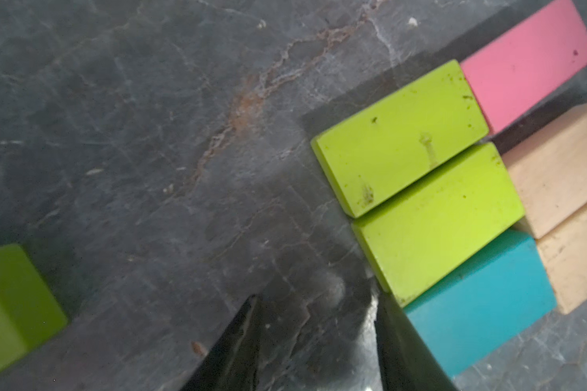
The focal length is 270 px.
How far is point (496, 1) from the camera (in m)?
0.120
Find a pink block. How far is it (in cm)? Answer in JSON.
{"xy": [517, 70], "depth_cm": 10.3}
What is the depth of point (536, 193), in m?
0.104
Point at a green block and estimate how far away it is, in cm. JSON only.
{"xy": [393, 141], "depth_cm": 9.3}
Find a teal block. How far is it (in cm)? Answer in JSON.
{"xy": [493, 295], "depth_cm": 9.8}
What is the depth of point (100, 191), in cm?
8.9
